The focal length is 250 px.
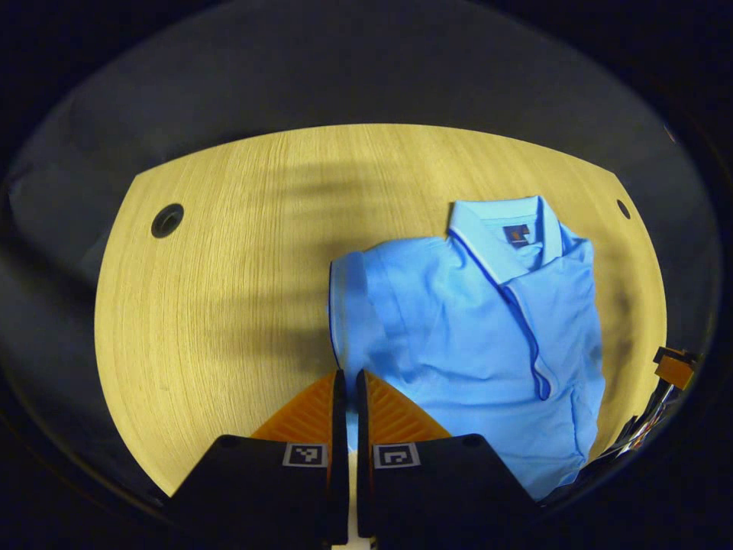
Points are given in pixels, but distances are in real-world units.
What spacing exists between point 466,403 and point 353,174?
1.028ft

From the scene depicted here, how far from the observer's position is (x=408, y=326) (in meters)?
0.216

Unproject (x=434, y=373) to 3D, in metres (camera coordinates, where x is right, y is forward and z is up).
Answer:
(0.063, 0.200, -0.100)

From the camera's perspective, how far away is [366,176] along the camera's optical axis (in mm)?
274

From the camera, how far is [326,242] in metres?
0.243

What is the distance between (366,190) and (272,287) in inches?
6.32

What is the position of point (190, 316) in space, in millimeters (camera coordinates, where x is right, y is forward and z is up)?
(-185, 205, -49)

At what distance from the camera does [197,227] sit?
240mm

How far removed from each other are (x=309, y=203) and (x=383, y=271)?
12.0 cm

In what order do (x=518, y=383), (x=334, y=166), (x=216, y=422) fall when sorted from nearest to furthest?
1. (x=216, y=422)
2. (x=518, y=383)
3. (x=334, y=166)

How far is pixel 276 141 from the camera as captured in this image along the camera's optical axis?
0.291m

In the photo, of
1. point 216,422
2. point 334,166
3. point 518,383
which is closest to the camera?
point 216,422

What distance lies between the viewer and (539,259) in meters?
0.242

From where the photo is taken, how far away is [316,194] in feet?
0.857

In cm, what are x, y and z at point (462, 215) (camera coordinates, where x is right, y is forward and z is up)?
(10.8, 25.2, 7.5)

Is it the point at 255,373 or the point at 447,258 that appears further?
the point at 447,258

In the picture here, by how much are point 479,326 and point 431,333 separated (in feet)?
0.177

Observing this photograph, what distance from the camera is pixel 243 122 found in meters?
0.260

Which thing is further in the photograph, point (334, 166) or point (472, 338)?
point (334, 166)

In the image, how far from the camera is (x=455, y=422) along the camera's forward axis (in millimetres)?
188

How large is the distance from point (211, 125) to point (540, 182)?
0.523m

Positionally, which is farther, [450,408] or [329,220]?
[329,220]

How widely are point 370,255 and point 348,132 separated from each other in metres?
0.228
